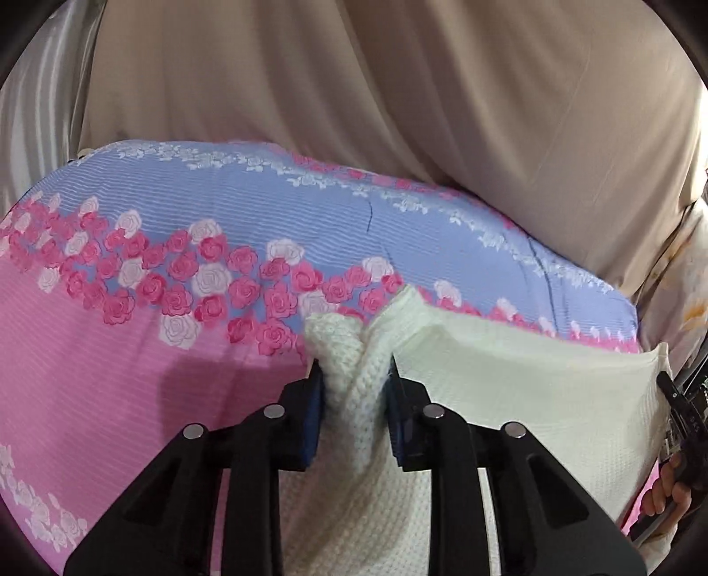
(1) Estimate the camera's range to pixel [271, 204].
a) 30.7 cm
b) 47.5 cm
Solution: a
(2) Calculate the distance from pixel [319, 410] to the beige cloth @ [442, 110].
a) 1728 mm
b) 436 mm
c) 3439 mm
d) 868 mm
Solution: b
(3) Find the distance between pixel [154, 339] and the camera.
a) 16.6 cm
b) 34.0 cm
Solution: a
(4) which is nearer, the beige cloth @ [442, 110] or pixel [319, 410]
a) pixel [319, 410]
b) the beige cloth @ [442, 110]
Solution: a
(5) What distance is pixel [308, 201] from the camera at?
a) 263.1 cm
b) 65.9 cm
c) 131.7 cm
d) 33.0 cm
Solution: d
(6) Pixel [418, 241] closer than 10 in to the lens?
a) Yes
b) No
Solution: b
